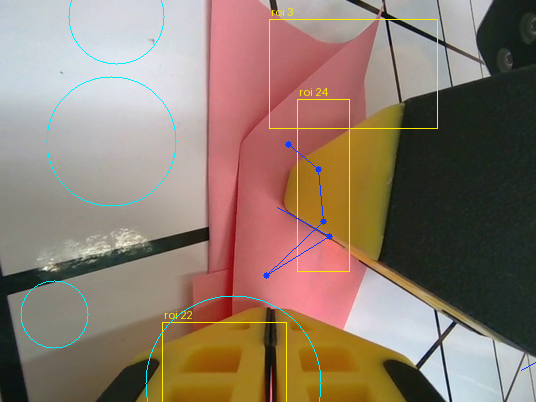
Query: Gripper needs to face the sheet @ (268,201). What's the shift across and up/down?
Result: left 0.001 metres / up 0.021 metres
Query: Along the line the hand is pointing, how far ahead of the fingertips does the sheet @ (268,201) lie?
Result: roughly 0.035 metres
